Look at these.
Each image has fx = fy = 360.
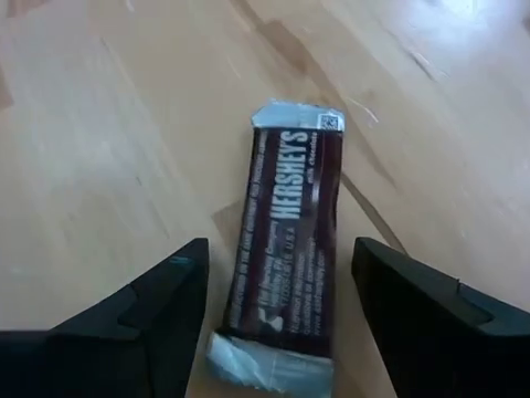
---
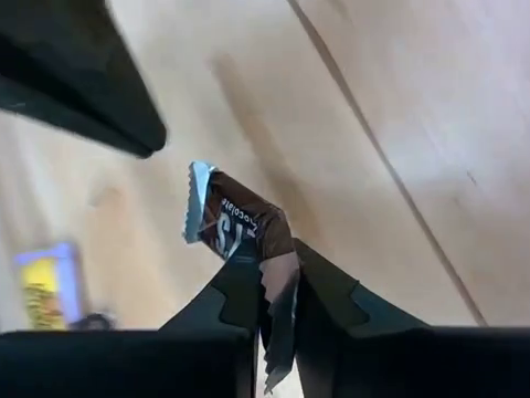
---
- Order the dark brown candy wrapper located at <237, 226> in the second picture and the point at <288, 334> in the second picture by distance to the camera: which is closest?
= point at <288, 334> in the second picture
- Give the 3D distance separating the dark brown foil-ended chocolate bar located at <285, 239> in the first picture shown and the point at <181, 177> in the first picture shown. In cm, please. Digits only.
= 3.7
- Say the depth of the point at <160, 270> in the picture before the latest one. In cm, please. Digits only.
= 8.0
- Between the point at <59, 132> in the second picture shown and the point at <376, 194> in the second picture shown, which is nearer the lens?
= point at <376, 194> in the second picture shown
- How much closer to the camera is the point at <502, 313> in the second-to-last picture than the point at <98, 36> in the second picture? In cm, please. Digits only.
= 3.5
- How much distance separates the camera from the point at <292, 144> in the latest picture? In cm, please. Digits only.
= 14.5
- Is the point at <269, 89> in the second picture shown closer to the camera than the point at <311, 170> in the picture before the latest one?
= no
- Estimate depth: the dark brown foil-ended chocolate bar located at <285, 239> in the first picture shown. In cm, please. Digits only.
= 8.8
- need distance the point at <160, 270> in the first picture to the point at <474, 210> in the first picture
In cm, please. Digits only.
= 8.5
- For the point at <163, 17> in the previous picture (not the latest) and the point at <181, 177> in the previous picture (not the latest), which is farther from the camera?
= point at <163, 17> in the previous picture (not the latest)
